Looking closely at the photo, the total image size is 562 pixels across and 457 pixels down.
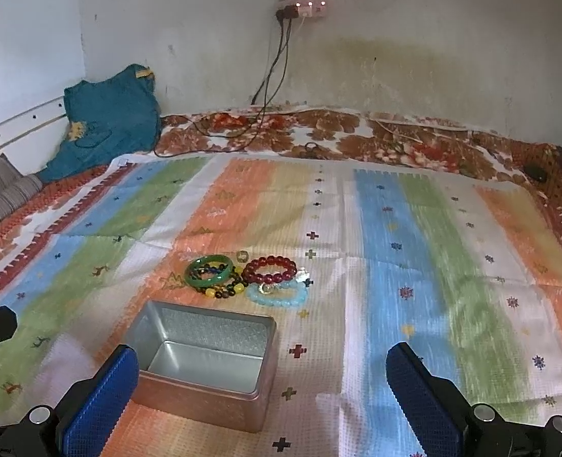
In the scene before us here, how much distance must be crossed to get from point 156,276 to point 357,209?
37.4cm

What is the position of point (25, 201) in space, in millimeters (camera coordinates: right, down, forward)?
(-715, -100, 667)

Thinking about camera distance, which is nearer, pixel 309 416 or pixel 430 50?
pixel 309 416

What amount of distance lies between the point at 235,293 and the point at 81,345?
213mm

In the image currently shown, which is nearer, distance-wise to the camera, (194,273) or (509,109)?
(194,273)

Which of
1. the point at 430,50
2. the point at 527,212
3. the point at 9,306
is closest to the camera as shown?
the point at 9,306

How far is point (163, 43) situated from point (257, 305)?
1.109 m

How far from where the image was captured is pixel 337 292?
39.4 centimetres

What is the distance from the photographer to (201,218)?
55.9 centimetres

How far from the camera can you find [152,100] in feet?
3.538

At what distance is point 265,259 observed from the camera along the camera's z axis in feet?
1.478

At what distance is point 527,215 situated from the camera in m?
0.591

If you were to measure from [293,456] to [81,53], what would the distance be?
1.567m

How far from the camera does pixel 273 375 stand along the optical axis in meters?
0.277

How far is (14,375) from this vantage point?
9.63 inches

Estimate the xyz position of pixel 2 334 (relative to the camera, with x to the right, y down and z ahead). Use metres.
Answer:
(-0.139, 0.048, 0.104)

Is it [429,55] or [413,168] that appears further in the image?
[429,55]

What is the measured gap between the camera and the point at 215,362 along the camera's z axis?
30.2cm

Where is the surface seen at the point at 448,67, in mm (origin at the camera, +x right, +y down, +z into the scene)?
(559, -556, 847)

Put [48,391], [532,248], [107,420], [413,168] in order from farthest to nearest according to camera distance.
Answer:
[413,168] → [532,248] → [48,391] → [107,420]

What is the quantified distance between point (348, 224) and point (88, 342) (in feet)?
1.434

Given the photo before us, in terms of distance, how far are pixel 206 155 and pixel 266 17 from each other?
0.553 meters

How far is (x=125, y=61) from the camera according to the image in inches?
41.56
